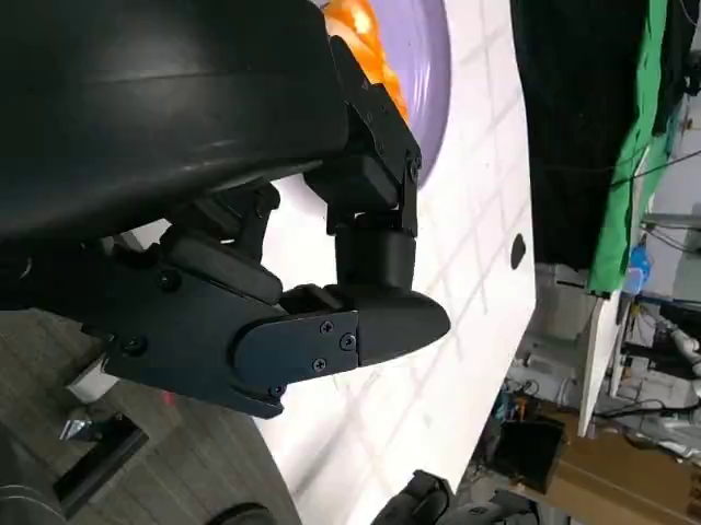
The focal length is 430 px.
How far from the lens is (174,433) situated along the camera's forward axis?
24.0 cm

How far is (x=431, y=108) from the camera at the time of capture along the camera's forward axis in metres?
0.353

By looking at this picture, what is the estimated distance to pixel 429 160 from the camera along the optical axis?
35.0cm

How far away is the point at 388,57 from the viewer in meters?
0.317
